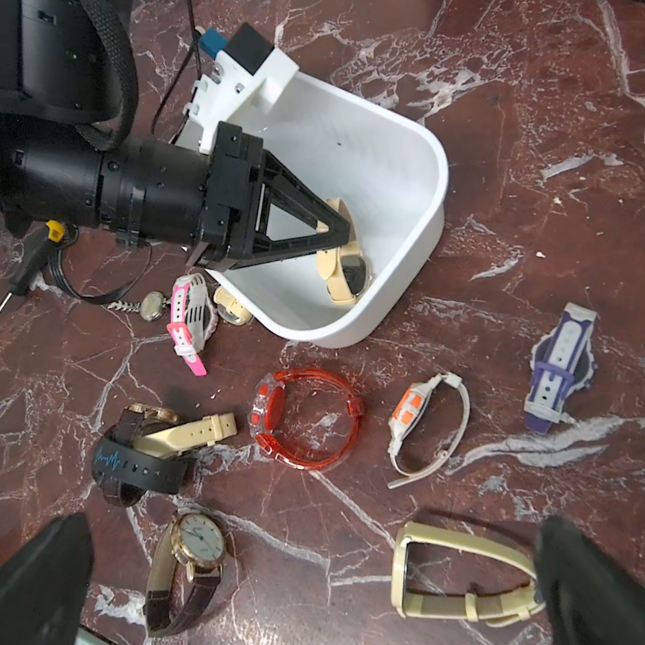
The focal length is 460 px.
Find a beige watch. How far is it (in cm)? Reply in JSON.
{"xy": [496, 609], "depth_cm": 24.9}
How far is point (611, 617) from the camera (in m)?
0.07
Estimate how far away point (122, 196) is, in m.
0.25
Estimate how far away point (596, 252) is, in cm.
30.1
